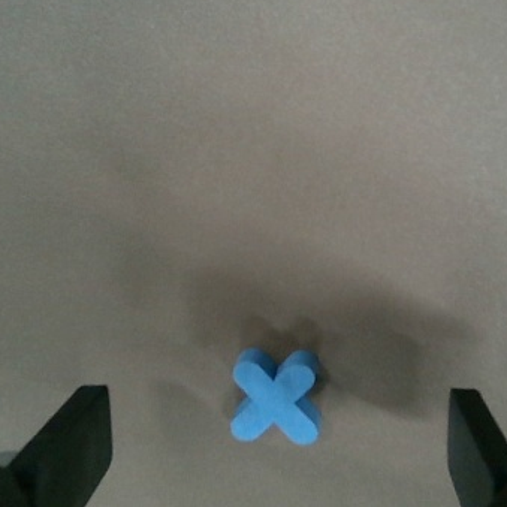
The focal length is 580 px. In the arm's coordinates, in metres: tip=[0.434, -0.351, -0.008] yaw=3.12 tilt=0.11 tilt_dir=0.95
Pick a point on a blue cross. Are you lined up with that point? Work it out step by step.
Blue cross: pixel (274, 395)
Where the gripper would land: (279, 421)
Gap right in the picture ≈ 0.000 m
Gap up in the picture ≈ 0.012 m
Picture right, in the arm's axes = (cos(yaw), sin(yaw)) = (cos(3.12), sin(3.12)) = (-1.000, 0.022)
Picture up, in the arm's axes = (-sin(yaw), cos(yaw)) = (-0.022, -1.000)
Move = gap right × picture right + gap up × picture up = 0.000 × (-1.000, 0.022) + 0.012 × (-0.022, -1.000) = (0.000, -0.012) m
Target = tip + move = (0.434, -0.351) + (0.000, -0.012) = (0.434, -0.363) m
Distance to move = √(0.000² + (-0.012)²) = 0.012 m
Lined up (within 0.02 m)? 0.012 < 0.02, so yes
